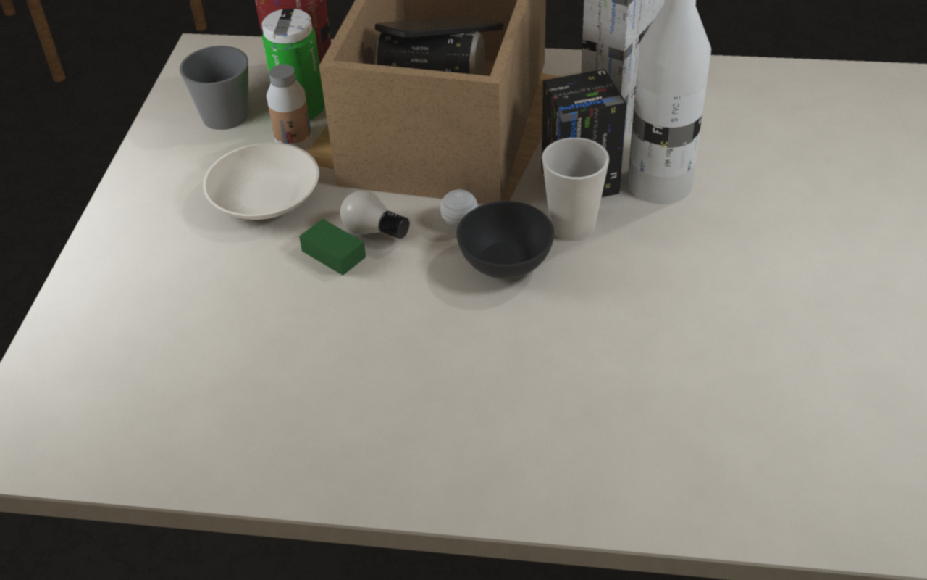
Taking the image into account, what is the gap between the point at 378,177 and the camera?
1.331m

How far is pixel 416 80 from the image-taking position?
4.006 ft

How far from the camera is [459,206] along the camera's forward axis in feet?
4.155

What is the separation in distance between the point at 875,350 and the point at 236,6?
88.98 inches

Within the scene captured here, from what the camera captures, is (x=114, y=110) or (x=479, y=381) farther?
(x=114, y=110)

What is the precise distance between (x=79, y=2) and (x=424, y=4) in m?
1.868

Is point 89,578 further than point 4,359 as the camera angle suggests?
Yes

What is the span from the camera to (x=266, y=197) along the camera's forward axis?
1341mm

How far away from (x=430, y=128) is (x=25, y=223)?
1.440 meters

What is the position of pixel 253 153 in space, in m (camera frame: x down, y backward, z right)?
(-0.166, -1.374, -0.254)

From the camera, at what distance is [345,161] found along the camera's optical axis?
1.325 metres

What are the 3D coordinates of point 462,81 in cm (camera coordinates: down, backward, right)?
(-22.2, -120.9, -0.1)

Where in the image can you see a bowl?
(505, 238)

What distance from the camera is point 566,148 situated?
1253 millimetres

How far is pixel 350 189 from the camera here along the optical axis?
4.436 feet

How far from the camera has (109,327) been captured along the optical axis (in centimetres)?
120.3

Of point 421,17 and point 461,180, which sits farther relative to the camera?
point 421,17

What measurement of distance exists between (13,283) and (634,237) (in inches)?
58.14
